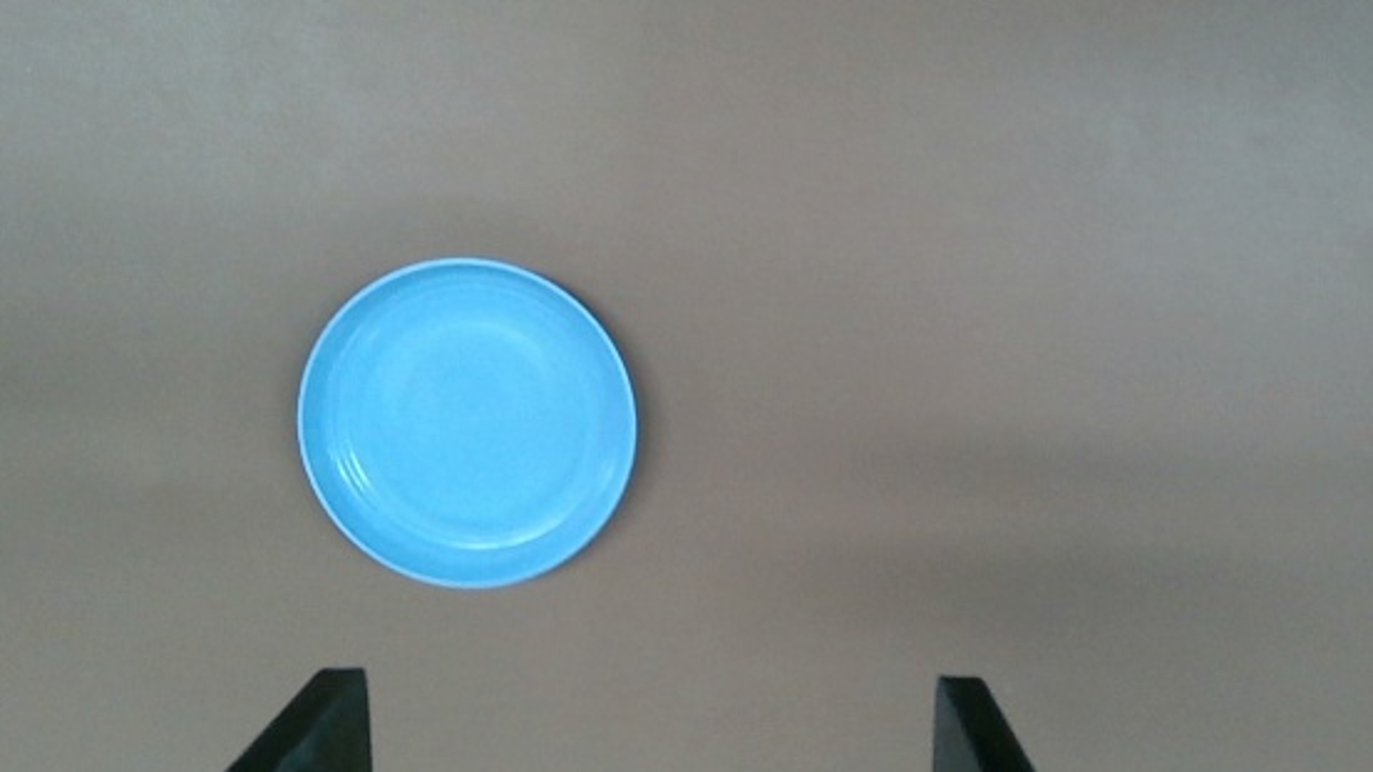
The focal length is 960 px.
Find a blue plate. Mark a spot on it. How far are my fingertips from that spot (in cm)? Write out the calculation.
Where the fingertips would meet: at (660, 693), depth: about 16.4 cm
Blue plate: at (465, 400), depth: about 58.1 cm
Forward = object depth - fingertip depth = 58.1 - 16.4 = 41.7 cm
Right of the fingertips: about -14.5 cm
Down from the fingertips: about -2.5 cm
Total distance = sqrt(forward^2 + right^2 + down^2) = sqrt(41.7^2 + (-14.5)^2 + (-2.5)^2) = 44.2 cm
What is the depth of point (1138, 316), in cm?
59.8
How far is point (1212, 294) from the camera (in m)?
0.60
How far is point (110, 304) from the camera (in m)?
0.57
